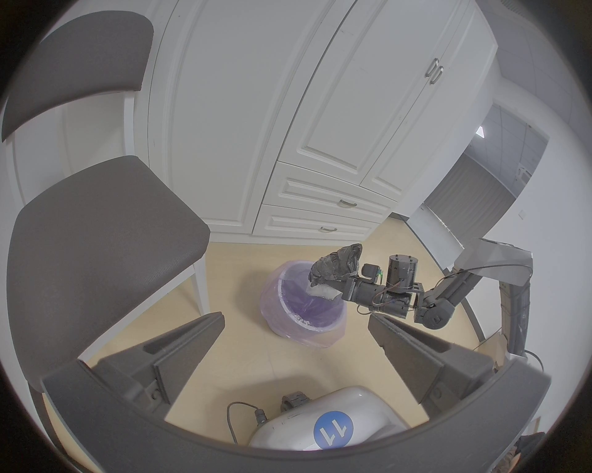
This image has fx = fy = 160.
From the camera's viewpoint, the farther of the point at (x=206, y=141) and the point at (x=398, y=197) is the point at (x=398, y=197).
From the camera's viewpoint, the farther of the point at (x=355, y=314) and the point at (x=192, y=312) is the point at (x=355, y=314).
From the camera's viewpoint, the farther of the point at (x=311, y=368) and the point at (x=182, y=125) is the point at (x=311, y=368).
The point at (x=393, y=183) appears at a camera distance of 730 mm.
